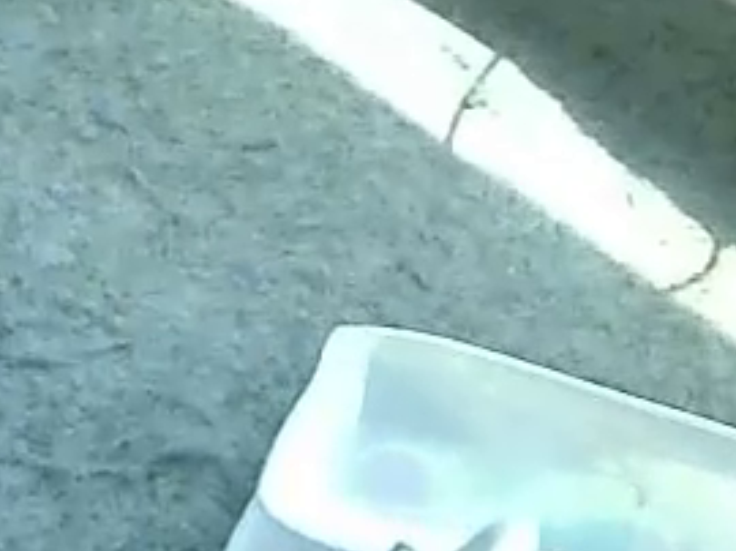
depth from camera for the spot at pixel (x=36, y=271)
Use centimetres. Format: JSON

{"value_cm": 33.0}

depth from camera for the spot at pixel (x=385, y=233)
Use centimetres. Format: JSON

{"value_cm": 36.8}

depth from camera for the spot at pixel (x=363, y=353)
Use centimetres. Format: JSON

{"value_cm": 32.9}

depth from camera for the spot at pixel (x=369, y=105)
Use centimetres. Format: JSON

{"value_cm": 40.1}

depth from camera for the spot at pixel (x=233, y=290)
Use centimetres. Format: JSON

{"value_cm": 34.1}

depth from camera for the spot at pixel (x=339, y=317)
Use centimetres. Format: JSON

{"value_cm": 34.4}

